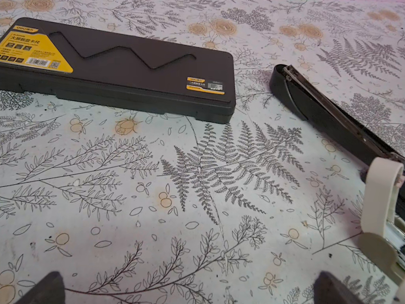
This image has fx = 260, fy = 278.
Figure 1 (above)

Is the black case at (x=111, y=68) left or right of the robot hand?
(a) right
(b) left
b
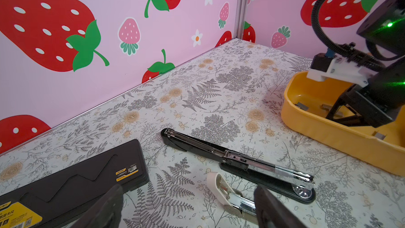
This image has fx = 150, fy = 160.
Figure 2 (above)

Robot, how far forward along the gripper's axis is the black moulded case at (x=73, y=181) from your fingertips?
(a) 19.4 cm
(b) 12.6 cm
b
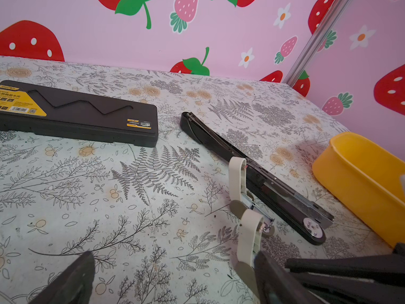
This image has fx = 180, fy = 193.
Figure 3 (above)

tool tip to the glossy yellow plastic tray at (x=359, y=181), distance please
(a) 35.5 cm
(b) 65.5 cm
a
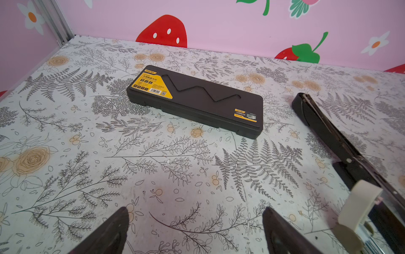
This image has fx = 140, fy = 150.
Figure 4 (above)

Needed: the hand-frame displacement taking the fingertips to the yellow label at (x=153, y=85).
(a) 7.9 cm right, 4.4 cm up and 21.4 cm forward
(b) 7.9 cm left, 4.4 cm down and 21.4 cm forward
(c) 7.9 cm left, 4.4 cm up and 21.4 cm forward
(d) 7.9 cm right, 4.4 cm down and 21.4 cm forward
c
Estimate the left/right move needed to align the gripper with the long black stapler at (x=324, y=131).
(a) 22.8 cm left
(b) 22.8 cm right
b
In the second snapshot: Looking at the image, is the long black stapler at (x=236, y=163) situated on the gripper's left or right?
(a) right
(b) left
a
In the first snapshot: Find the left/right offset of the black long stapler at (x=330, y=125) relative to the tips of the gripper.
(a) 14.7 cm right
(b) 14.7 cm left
a
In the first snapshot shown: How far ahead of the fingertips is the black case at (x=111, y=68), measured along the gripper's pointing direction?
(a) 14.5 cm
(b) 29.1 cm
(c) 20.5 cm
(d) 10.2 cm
c
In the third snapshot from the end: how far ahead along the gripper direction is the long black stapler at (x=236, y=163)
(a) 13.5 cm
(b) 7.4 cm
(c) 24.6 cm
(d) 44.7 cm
a
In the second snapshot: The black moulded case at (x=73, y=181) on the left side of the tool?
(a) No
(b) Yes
b
